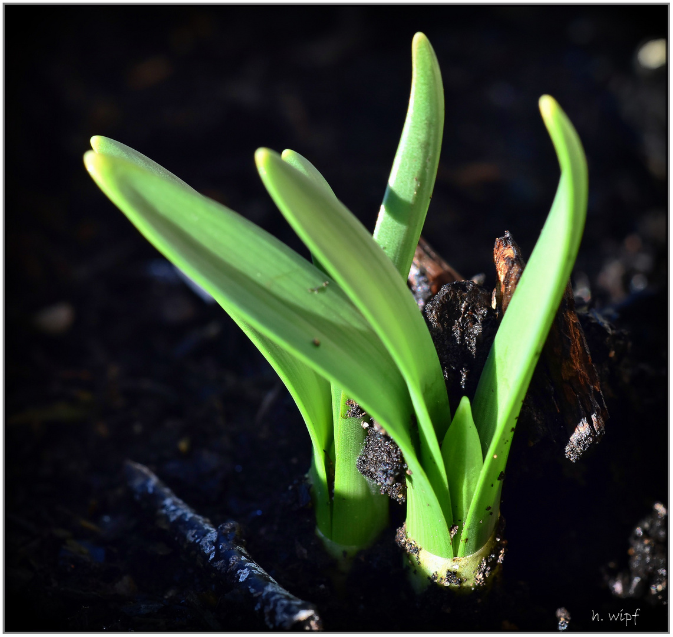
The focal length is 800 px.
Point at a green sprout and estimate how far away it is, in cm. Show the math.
Pixel: (370, 324)
Edge pixels: (257, 150), (496, 534)
Size in the image = sqrt((496 - 257)**2 + (534 - 150)**2) = 452 px
Actual size ~ 7.1 cm
Depth = focal length * actual size / size in the image = 800 * 7.1 / 452 = 12.6 cm
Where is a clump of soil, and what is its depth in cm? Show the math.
Pixel: (461, 334)
Edge pixels: (457, 403), (462, 281)
Size in the image = sqrt((462 - 457)**2 + (403 - 281)**2) = 122 px
Actual size ~ 2.2 cm
Depth = focal length * actual size / size in the image = 800 * 2.2 / 122 = 14.4 cm
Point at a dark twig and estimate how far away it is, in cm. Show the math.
Pixel: (221, 552)
Edge pixels: (125, 467), (319, 629)
Size in the image = sqrt((319 - 125)**2 + (629 - 467)**2) = 253 px
Actual size ~ 4.9 cm
Depth = focal length * actual size / size in the image = 800 * 4.9 / 253 = 15.5 cm
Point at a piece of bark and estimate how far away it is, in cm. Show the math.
Pixel: (557, 365)
Edge pixels: (507, 232), (587, 447)
Size in the image = sqrt((587 - 507)**2 + (447 - 232)**2) = 229 px
Actual size ~ 4.1 cm
Depth = focal length * actual size / size in the image = 800 * 4.1 / 229 = 14.3 cm
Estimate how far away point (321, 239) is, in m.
0.113
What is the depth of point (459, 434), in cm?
13.2
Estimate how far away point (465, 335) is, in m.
0.146
